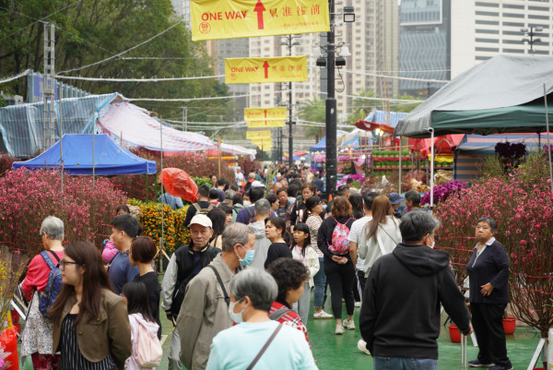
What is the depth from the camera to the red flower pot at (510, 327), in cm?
942.2
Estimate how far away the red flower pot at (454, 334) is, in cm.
912.5
